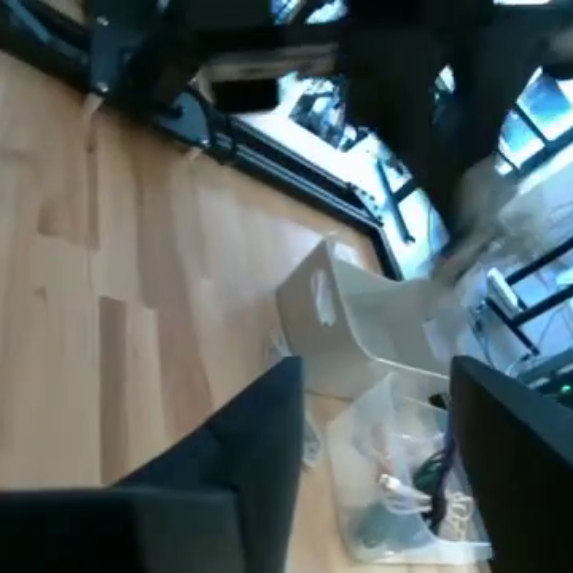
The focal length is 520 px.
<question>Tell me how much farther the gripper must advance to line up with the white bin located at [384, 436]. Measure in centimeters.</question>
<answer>24.5cm</answer>
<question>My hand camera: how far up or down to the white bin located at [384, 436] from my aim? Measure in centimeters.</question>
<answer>Down: 19.9cm</answer>
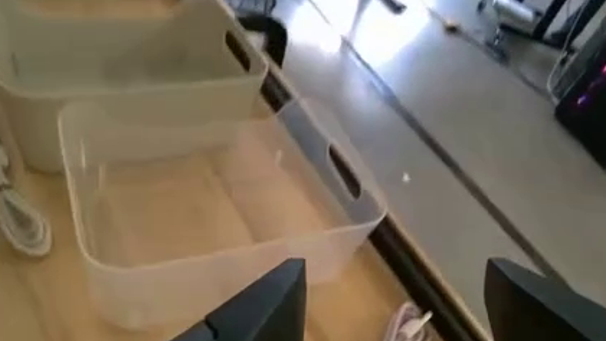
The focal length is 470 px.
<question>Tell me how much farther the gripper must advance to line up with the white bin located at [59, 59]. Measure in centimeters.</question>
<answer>33.0cm</answer>
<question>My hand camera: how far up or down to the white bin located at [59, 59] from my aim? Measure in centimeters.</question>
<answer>Up: 2.4cm</answer>
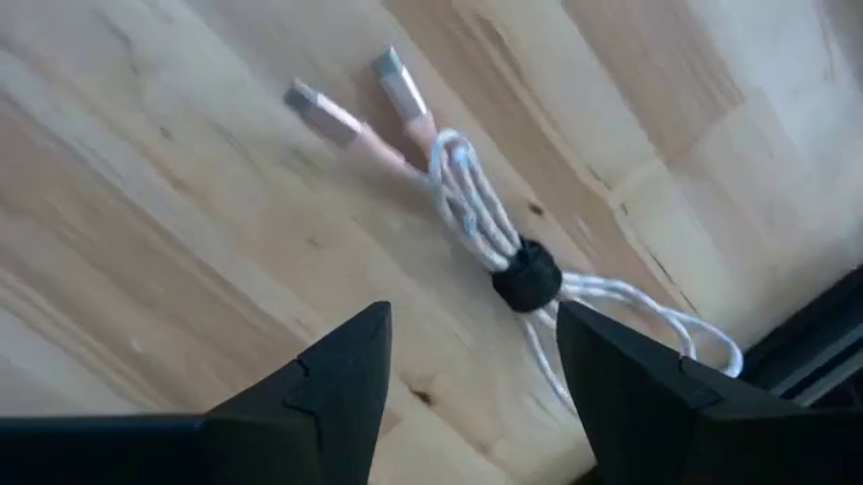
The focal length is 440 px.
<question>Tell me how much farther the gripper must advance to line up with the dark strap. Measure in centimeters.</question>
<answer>4.0cm</answer>
